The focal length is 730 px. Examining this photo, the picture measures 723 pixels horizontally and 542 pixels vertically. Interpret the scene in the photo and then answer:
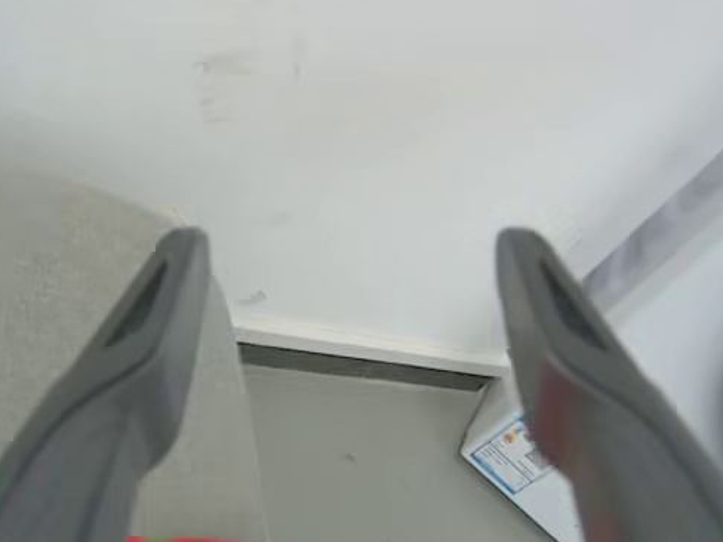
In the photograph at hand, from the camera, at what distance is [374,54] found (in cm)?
56.7

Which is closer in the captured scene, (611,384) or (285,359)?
(611,384)

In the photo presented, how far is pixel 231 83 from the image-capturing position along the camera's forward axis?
554mm

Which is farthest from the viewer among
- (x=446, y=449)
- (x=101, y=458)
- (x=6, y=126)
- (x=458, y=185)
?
(x=446, y=449)

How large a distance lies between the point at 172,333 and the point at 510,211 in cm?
68.6

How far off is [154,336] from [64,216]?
32.2 centimetres

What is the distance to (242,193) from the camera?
2.111 ft

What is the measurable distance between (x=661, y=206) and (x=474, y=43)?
0.337 m

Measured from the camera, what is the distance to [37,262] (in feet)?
1.137

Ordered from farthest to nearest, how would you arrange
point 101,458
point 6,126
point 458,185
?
point 458,185, point 6,126, point 101,458

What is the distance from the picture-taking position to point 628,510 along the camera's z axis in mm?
72

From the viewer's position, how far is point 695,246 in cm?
72.5

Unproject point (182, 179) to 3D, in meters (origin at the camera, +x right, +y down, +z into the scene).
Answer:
(-0.155, -0.079, 0.616)

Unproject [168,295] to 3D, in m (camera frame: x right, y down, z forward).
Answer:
(-0.025, 0.003, 0.092)

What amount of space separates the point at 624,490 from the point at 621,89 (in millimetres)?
651

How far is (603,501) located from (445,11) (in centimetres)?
52.9

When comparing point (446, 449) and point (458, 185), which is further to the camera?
point (446, 449)

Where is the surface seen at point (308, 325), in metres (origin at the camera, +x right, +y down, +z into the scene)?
(-0.060, 0.058, 0.815)

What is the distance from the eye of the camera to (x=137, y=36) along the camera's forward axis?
19.93 inches

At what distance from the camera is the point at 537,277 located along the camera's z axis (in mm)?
97

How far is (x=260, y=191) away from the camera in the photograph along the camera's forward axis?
25.44 inches

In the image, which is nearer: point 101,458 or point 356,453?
point 101,458

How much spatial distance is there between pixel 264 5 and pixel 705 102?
1.464ft
